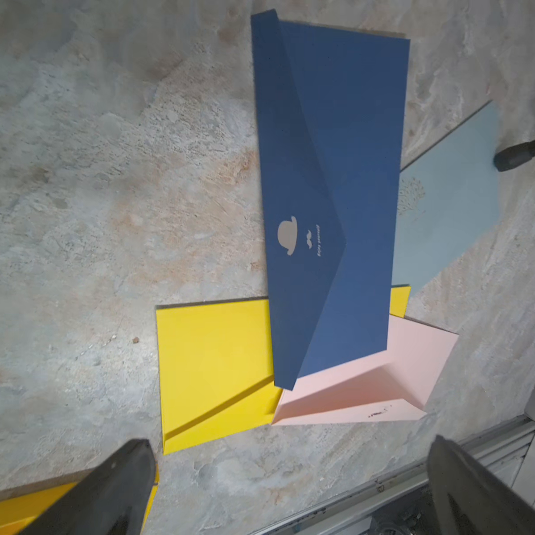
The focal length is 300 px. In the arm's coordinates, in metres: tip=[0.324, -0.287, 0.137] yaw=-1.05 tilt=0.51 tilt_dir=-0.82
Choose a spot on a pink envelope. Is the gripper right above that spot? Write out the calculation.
Pink envelope: at (380, 387)
Going straight down, the gripper lands at: (203, 303)
Gap right in the picture ≈ 0.149 m
Gap up in the picture ≈ -0.106 m
Picture right, in the arm's axes = (cos(yaw), sin(yaw)) = (cos(-1.05), sin(-1.05)) = (0.498, -0.867)
Picture up, in the arm's axes = (-sin(yaw), cos(yaw)) = (0.867, 0.498)
Move = gap right × picture right + gap up × picture up = 0.149 × (0.498, -0.867) + (-0.106) × (0.867, 0.498) = (-0.018, -0.182) m
New position = tip + move = (0.324, -0.287) + (-0.018, -0.182) = (0.306, -0.469) m
Distance to move = √((-0.018)² + (-0.182)²) = 0.183 m
Lined up (within 0.02 m)? 0.183 ≥ 0.02, so no
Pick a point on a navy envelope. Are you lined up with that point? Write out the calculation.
Navy envelope: at (329, 76)
Going straight down, the gripper lands at: (203, 303)
Gap right in the picture ≈ 0.089 m
Gap up in the picture ≈ 0.127 m
Picture right, in the arm's axes = (cos(yaw), sin(yaw)) = (cos(-1.05), sin(-1.05)) = (0.498, -0.867)
Picture up, in the arm's axes = (-sin(yaw), cos(yaw)) = (0.867, 0.498)
Move = gap right × picture right + gap up × picture up = 0.089 × (0.498, -0.867) + 0.127 × (0.867, 0.498) = (0.154, -0.014) m
New position = tip + move = (0.324, -0.287) + (0.154, -0.014) = (0.478, -0.301) m
Distance to move = √(0.154² + (-0.014)²) = 0.155 m
Lined up (within 0.02 m)? 0.155 ≥ 0.02, so no
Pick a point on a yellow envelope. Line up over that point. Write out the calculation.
Yellow envelope: at (216, 374)
Going straight down, the gripper lands at: (203, 303)
Gap right in the picture ≈ 0.004 m
Gap up in the picture ≈ -0.053 m
Picture right, in the arm's axes = (cos(yaw), sin(yaw)) = (cos(-1.05), sin(-1.05)) = (0.498, -0.867)
Picture up, in the arm's axes = (-sin(yaw), cos(yaw)) = (0.867, 0.498)
Move = gap right × picture right + gap up × picture up = 0.004 × (0.498, -0.867) + (-0.053) × (0.867, 0.498) = (-0.044, -0.030) m
New position = tip + move = (0.324, -0.287) + (-0.044, -0.030) = (0.280, -0.317) m
Distance to move = √((-0.044)² + (-0.030)²) = 0.053 m
Lined up already (within 0.02 m)? 0.053 ≥ 0.02, so no
